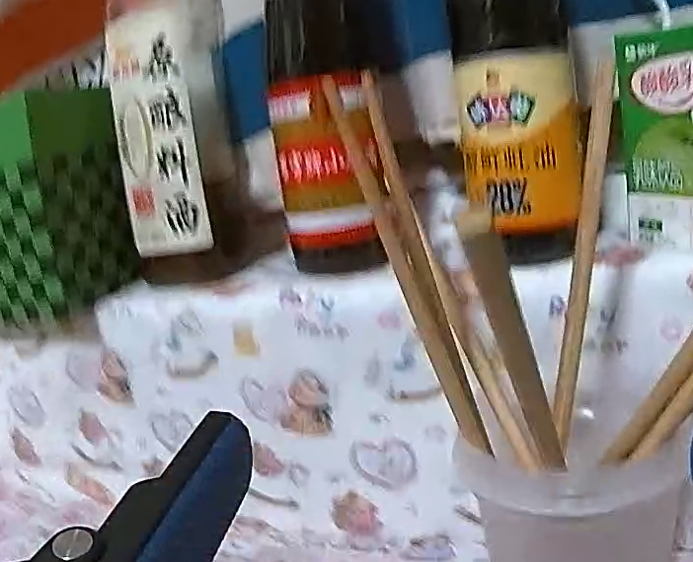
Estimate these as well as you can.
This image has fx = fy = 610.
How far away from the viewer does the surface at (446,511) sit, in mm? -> 312
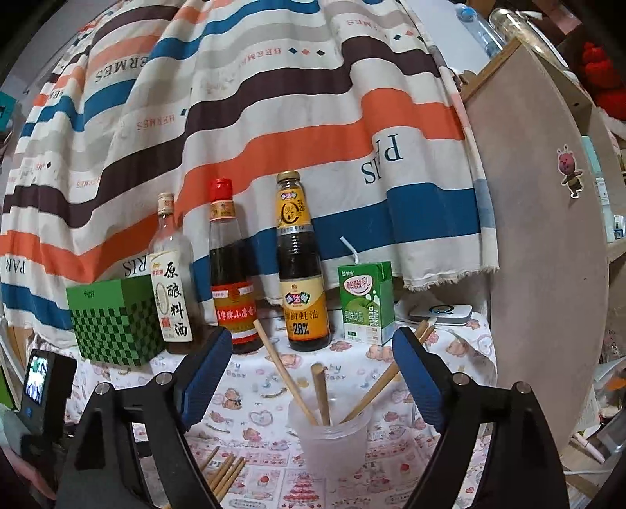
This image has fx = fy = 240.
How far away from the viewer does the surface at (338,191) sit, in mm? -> 349
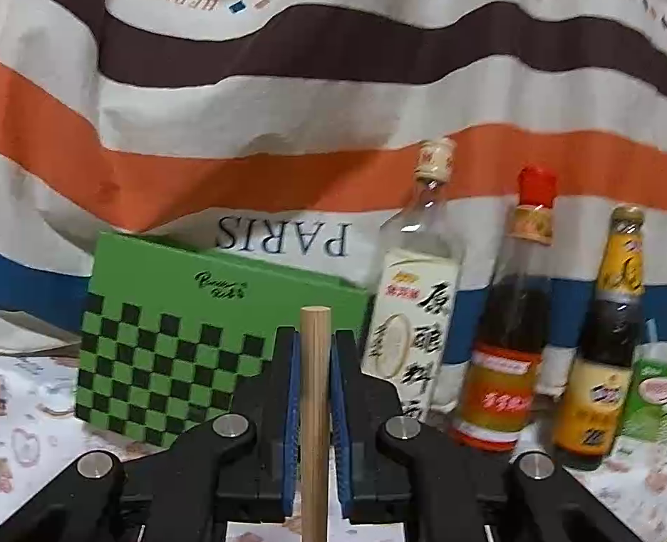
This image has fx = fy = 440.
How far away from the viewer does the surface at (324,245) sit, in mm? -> 409
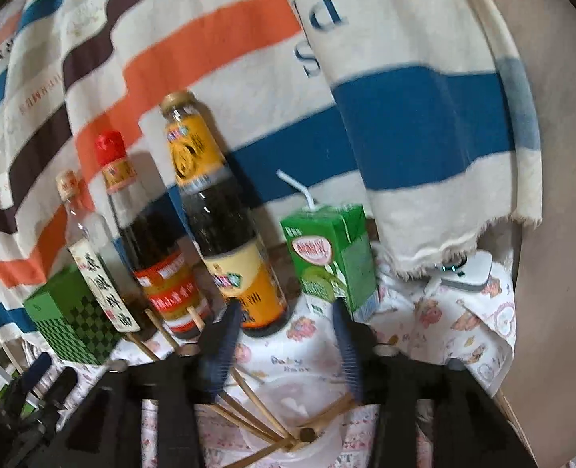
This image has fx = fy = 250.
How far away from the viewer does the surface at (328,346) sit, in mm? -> 214
